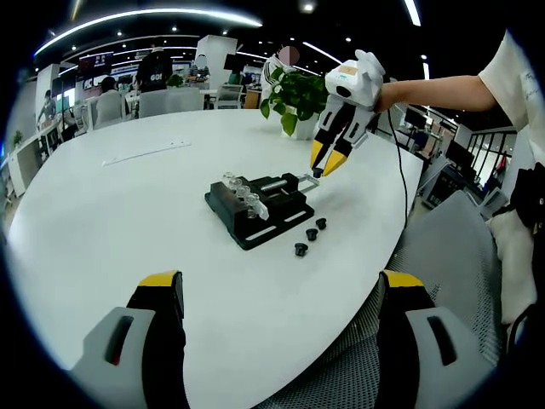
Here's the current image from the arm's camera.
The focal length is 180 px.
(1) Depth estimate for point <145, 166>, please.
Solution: 35.4 cm
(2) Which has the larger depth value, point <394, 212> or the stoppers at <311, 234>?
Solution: Point <394, 212>
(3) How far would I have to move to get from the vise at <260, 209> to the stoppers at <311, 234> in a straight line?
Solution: 8.6 cm
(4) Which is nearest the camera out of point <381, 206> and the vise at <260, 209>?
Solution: The vise at <260, 209>
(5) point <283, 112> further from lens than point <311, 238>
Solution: Yep
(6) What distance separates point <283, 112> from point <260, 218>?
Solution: 53.6 cm
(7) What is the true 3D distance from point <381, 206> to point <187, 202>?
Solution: 42.5 cm
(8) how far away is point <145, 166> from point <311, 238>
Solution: 41.5 cm
